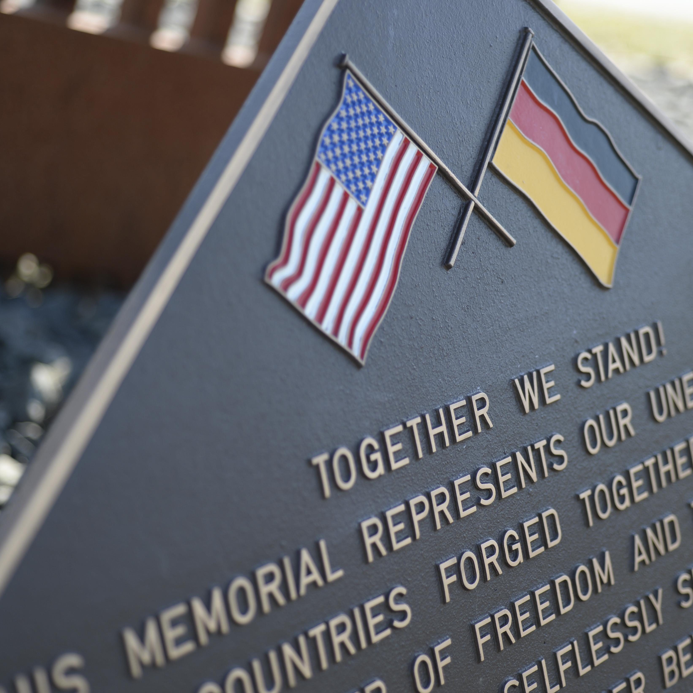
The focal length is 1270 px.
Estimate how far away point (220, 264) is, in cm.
34.7
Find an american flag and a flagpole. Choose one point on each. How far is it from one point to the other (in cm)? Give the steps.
American flag: at (352, 222), depth ~ 37.4 cm
Flagpole: at (491, 148), depth ~ 40.6 cm
Difference across the image ~ 5.1 cm
Depth difference = 40.6 - 37.4 = 3.2 cm
Straight-line distance = sqrt(difference across the image**2 + depth difference**2) = sqrt(5.1**2 + 3.2**2) = 6.0 cm
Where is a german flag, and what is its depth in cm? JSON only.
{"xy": [566, 165], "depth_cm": 42.9}
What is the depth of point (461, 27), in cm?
40.8
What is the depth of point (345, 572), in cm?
36.6
